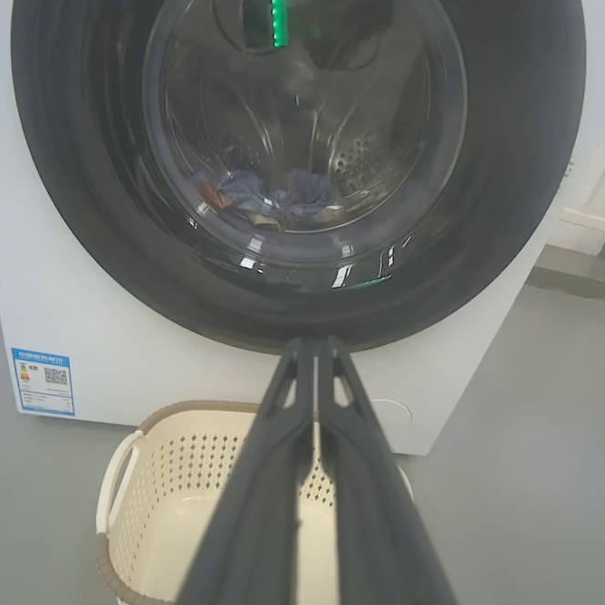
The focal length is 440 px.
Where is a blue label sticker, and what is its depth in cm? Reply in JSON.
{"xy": [40, 368], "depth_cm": 53.2}
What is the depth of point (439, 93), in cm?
39.5
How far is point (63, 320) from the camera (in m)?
0.50
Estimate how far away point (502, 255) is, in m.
0.44
